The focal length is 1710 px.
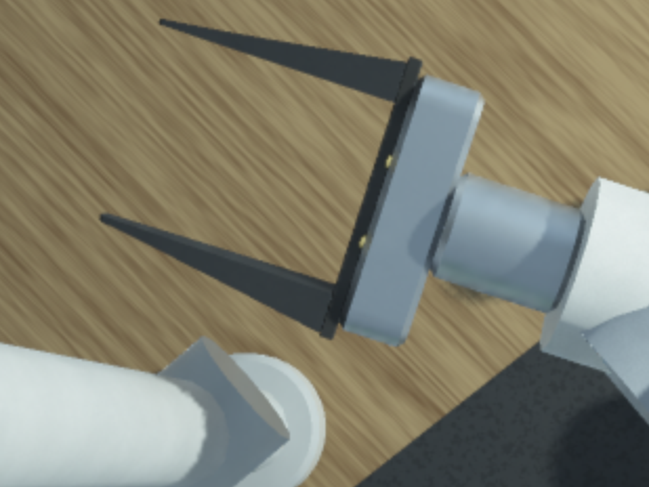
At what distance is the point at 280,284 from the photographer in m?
0.688

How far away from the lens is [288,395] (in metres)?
0.987

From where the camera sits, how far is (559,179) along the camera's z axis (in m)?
1.013

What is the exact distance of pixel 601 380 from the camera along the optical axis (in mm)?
998

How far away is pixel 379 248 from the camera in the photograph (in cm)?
68.7
